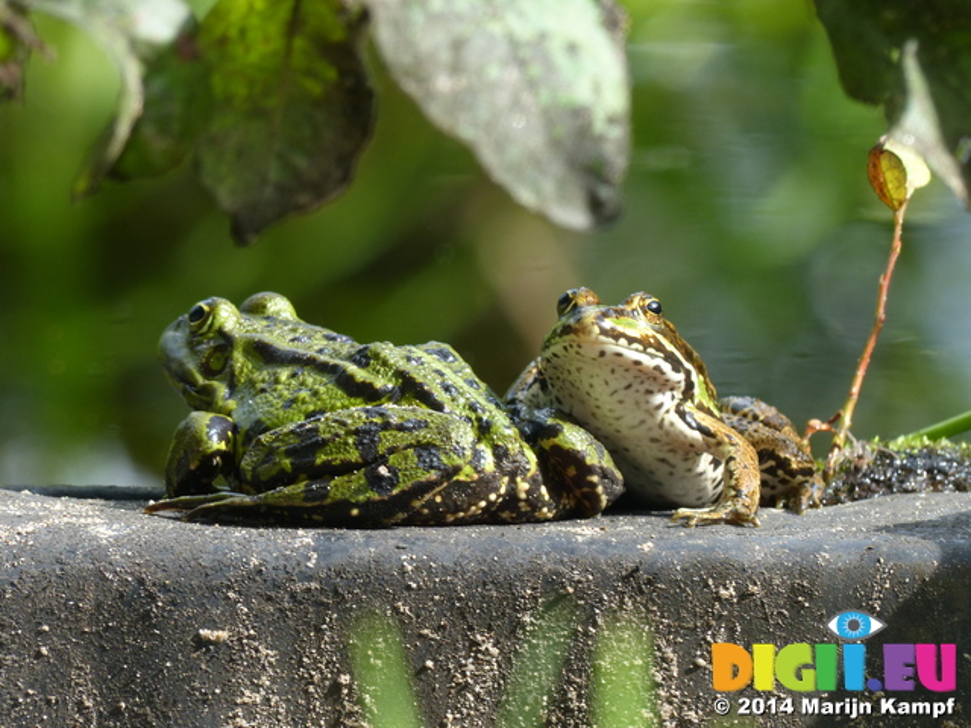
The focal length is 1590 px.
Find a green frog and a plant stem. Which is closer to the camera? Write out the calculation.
Green frog: at (357, 429), depth ≈ 22.0 cm
Plant stem: at (870, 346), depth ≈ 27.6 cm
Depths: 22.0 < 27.6
Closer to the camera: green frog
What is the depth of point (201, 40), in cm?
10.6
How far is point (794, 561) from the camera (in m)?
0.202
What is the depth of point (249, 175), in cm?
10.7
